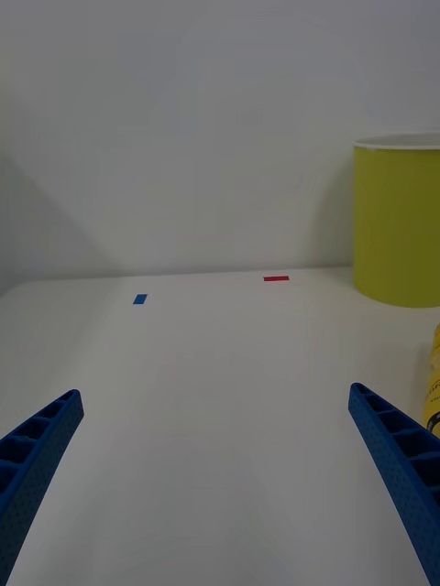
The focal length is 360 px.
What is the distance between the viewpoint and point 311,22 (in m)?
0.519

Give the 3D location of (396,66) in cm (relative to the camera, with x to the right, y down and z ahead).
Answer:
(26.9, -34.7, 54.0)

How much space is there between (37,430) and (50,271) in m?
0.678

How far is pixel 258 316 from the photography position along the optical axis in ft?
1.811

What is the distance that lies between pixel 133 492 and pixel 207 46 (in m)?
0.593

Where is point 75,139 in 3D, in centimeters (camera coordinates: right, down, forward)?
(-24.3, -26.4, 60.8)

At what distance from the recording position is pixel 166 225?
26.50 inches

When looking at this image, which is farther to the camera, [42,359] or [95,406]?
[42,359]

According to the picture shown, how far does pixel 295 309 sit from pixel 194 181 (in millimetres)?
284

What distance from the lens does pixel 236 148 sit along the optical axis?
604 millimetres

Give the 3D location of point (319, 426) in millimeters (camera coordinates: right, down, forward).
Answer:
(99, 129, 352)

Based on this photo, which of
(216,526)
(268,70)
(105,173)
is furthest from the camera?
(105,173)

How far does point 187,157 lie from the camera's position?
614 millimetres

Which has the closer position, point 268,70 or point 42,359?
point 42,359

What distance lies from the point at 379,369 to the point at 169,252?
0.432 m

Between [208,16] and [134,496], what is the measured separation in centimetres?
61.9

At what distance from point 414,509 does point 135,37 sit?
0.651 metres

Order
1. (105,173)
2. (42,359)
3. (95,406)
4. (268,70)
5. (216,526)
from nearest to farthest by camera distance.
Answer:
(216,526), (95,406), (42,359), (268,70), (105,173)

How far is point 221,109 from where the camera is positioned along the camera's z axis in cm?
57.8

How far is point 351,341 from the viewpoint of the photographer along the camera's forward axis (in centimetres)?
47.3

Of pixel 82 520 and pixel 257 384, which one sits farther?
pixel 257 384

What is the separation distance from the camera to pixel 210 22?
1.716 ft

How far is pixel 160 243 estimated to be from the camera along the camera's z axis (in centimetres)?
69.0
